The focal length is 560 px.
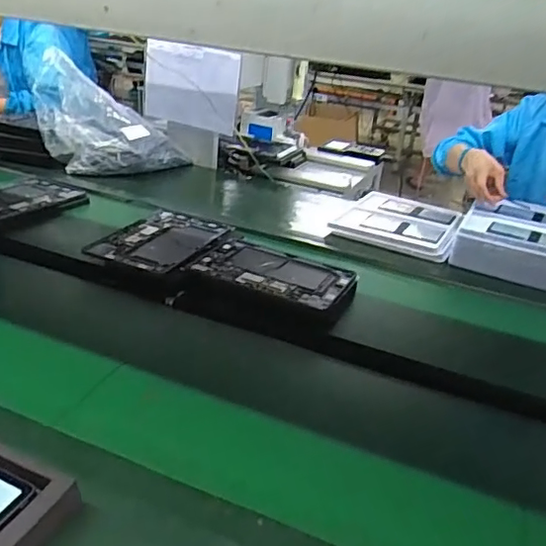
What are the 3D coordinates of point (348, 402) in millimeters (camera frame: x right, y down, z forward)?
(112, 190, 823)

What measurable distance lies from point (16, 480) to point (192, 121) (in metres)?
1.229

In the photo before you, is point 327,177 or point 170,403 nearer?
point 170,403

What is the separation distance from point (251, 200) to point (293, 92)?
37.4cm

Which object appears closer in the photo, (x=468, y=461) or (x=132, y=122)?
(x=468, y=461)

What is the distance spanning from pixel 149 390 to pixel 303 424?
26.8cm

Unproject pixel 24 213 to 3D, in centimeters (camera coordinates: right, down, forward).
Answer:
(-49.5, -11.9, 111.0)

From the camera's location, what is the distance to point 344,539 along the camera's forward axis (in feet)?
1.898

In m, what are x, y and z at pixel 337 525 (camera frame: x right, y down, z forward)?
(0.068, 0.265, 0.585)

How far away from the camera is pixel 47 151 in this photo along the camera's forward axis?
1.381m

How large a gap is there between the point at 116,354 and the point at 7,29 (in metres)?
1.229

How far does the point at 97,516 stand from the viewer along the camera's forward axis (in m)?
0.520

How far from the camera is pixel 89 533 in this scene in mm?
506

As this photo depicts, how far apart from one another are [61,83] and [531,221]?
121.1 cm

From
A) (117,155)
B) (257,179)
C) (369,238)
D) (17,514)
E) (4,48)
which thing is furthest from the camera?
(4,48)

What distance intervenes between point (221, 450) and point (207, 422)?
0.038m

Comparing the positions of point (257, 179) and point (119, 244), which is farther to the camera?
point (257, 179)

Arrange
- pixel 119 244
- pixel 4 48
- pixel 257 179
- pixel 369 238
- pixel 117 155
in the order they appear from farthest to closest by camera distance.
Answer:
pixel 4 48 → pixel 257 179 → pixel 117 155 → pixel 369 238 → pixel 119 244

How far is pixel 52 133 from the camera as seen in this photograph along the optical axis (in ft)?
4.564

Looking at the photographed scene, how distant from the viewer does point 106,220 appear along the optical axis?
1206 millimetres

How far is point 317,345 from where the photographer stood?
85.6 centimetres

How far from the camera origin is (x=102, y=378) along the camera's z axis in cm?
70.9

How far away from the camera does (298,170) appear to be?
1925mm
